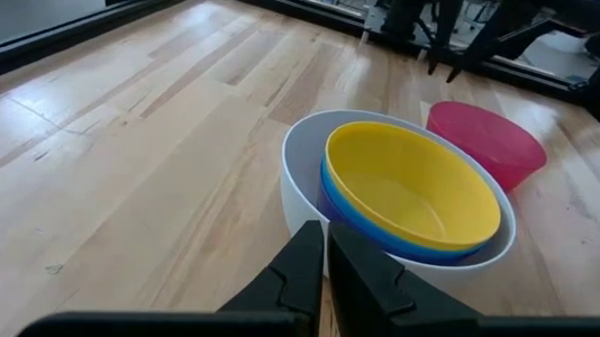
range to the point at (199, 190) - 11 inches.
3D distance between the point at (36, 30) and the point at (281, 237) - 15 inches.
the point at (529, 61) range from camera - 28 inches.
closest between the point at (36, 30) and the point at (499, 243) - The point at (499, 243).
